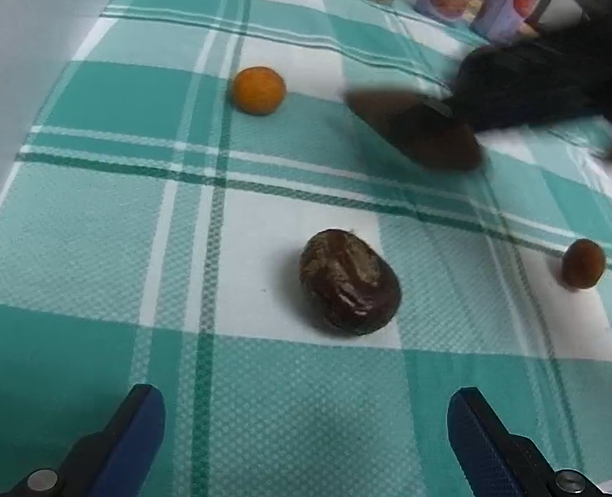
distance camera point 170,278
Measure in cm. 16.3
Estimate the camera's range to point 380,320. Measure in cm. 16.2
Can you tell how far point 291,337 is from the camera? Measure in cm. 16.3
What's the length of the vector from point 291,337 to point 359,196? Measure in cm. 9.4
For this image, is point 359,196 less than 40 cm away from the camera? Yes.
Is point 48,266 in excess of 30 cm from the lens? No.
